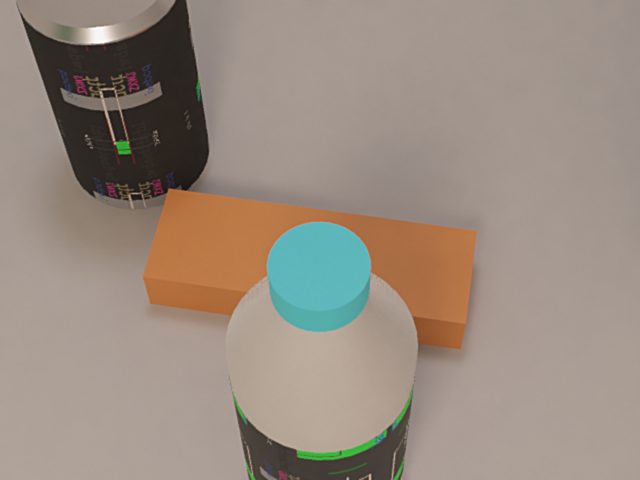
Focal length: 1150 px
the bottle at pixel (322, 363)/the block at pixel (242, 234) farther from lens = block
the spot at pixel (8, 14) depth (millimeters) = 606
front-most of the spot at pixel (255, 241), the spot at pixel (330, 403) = spot at pixel (330, 403)
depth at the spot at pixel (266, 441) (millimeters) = 379
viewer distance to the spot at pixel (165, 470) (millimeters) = 471
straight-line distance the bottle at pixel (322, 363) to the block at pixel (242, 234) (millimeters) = 166
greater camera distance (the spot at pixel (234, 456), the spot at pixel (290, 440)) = spot at pixel (234, 456)
